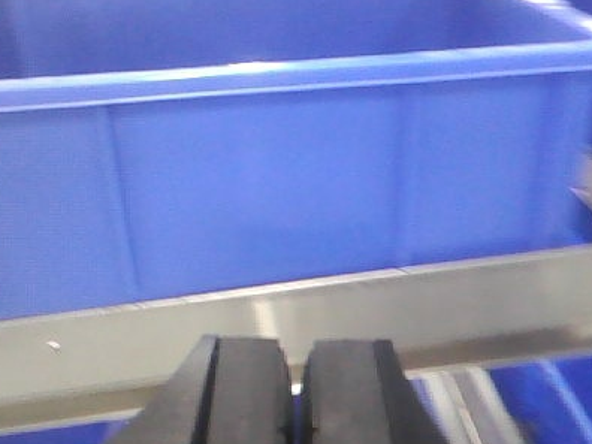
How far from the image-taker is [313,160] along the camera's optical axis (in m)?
0.47

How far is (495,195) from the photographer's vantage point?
1.647 ft

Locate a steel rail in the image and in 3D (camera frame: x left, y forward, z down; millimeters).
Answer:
(483, 307), at (-134, 535, 61)

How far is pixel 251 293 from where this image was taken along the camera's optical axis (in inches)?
20.16

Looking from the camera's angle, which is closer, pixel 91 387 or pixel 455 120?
pixel 455 120

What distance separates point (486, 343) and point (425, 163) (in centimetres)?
14.3

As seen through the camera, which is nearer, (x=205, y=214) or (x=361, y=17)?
(x=205, y=214)

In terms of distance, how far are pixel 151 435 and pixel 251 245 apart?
1.329 ft

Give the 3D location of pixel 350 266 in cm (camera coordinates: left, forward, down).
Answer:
(-3.8, 51.2, 3.1)

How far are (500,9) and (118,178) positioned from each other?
13.21 inches

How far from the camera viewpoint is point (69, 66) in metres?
0.83

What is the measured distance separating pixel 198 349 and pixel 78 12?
80.0cm

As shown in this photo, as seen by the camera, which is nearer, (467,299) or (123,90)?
(123,90)

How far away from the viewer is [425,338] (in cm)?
53.3

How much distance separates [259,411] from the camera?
0.330 ft

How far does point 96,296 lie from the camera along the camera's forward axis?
0.49 meters

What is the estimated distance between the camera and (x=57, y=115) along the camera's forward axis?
427 mm

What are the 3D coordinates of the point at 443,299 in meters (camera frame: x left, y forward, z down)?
(-0.106, 0.539, 0.056)

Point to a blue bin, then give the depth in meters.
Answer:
[244,115], 0.447 meters
